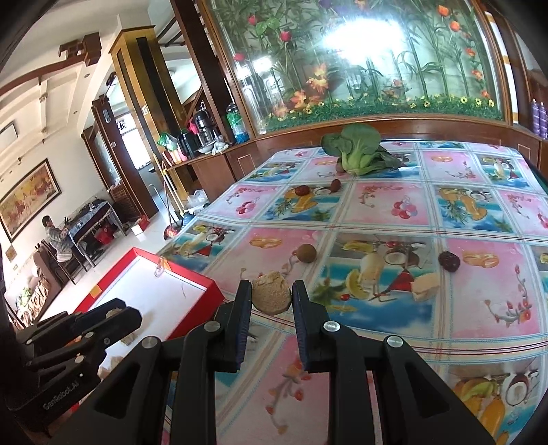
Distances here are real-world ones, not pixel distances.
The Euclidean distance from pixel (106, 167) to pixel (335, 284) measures 4.869 meters.
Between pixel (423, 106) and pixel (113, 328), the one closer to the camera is pixel (113, 328).
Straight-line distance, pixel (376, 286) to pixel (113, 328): 0.223 meters.
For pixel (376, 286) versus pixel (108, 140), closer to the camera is pixel (376, 286).
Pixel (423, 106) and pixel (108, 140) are 3.934 meters apart.
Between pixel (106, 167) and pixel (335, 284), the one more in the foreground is pixel (335, 284).
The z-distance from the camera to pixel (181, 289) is 0.254 meters.
